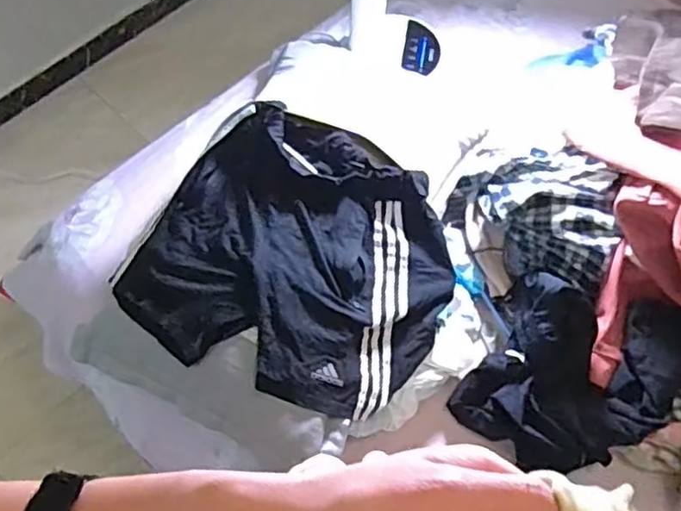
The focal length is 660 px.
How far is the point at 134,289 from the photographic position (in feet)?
3.089

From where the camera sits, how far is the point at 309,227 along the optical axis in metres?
0.936

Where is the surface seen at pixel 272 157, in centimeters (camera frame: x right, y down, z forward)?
(-10.1, -14.2, 95.0)

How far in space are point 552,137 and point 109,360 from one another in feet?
2.504

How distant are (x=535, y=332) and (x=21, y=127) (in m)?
1.429

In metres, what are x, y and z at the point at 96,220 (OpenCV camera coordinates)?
(-0.419, -0.060, 1.088)

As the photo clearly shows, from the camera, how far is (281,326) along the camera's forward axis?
0.868 m

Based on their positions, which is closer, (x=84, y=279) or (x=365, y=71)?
(x=84, y=279)

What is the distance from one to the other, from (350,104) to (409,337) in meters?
0.439

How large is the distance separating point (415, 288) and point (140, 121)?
1001 millimetres

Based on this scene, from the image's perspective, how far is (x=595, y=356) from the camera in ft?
3.088

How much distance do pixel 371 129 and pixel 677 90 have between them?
0.447m

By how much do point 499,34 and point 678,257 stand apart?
1.966ft

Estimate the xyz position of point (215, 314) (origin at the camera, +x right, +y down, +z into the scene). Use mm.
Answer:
(-174, 80, 882)

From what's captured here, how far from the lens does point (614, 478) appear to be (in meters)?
0.947

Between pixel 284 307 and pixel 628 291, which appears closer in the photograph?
pixel 284 307

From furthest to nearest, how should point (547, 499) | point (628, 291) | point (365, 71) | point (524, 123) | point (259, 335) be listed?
point (365, 71) > point (524, 123) > point (628, 291) > point (259, 335) > point (547, 499)

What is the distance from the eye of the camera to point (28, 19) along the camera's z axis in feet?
5.175

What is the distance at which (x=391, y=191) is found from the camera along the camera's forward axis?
3.205 ft

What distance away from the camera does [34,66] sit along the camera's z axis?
167.8cm

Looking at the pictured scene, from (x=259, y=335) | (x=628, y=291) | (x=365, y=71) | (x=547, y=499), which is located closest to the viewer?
(x=547, y=499)

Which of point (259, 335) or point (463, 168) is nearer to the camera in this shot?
point (259, 335)

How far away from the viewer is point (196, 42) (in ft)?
5.329
